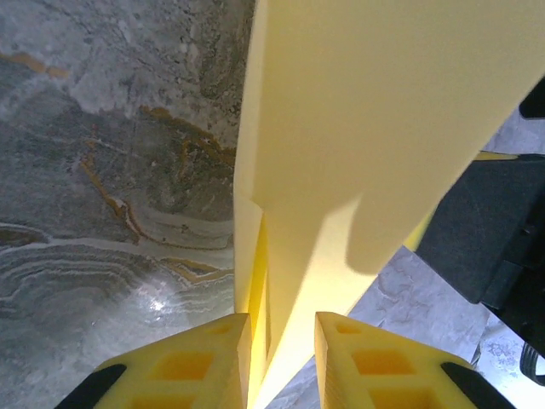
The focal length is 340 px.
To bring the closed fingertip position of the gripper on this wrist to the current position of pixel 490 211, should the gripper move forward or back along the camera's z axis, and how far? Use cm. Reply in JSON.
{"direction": "forward", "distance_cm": 2.7}

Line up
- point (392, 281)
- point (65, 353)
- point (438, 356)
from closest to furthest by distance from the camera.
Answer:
point (438, 356) → point (65, 353) → point (392, 281)

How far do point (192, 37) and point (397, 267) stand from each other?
0.635ft

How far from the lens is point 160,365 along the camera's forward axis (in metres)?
0.065

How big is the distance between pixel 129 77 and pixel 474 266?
0.427ft

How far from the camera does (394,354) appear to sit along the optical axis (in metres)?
0.069

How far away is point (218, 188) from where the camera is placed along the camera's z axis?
4.11 inches

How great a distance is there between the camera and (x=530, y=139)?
1.241 ft

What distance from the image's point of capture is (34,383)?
8.4cm

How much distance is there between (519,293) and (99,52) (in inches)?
6.31

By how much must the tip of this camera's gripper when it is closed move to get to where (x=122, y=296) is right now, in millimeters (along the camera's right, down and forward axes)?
(-45, -9, 0)

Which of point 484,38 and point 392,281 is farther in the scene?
point 392,281

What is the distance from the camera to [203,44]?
3.42 inches

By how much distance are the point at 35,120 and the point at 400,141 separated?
0.088 meters

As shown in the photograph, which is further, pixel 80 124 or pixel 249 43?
pixel 249 43

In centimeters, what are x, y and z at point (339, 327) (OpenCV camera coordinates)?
(1.5, 2.9, 7.9)

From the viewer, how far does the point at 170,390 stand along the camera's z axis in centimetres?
5.8

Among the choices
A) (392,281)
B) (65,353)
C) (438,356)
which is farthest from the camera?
(392,281)

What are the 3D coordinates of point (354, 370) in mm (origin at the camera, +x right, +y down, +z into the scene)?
(14, 30, 61)

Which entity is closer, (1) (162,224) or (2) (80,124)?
(2) (80,124)

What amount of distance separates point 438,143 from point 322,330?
6.0 cm

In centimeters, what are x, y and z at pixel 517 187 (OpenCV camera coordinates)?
(8.5, -0.6, 11.7)

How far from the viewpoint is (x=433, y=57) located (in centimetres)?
8.4

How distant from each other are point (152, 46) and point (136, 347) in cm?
8.5

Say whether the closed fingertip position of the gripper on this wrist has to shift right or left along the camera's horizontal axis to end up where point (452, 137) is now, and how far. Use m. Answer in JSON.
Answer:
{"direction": "right", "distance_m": 0.047}

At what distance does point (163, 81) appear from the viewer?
0.272ft

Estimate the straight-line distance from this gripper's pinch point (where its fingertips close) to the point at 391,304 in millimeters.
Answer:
170
